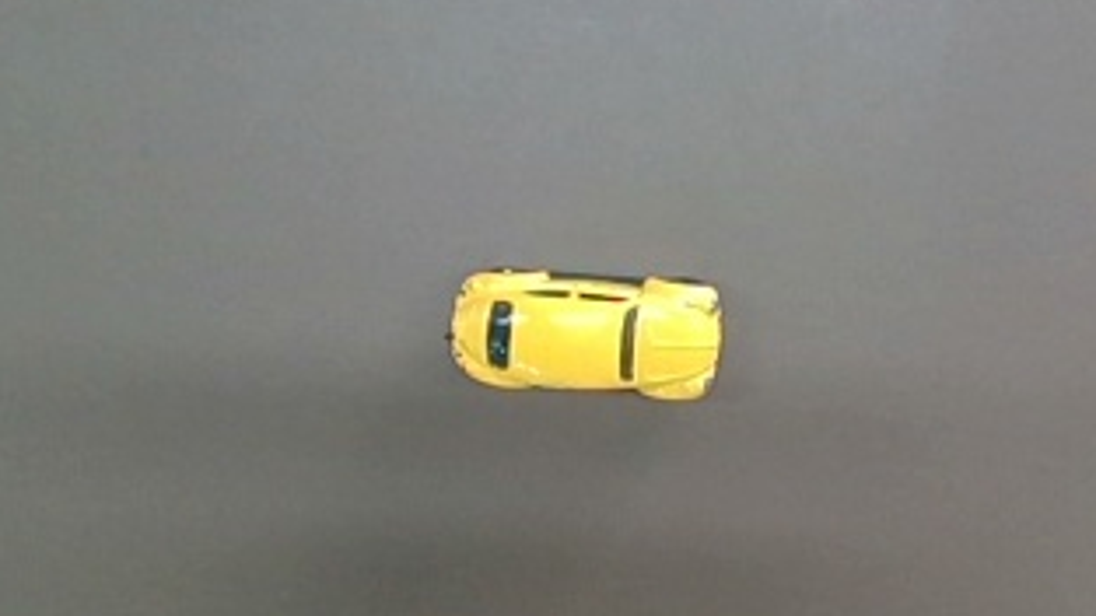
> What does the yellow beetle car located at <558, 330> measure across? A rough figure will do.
46 mm
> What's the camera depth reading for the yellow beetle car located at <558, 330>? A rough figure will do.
527 mm
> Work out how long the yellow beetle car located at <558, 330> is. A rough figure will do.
106 mm
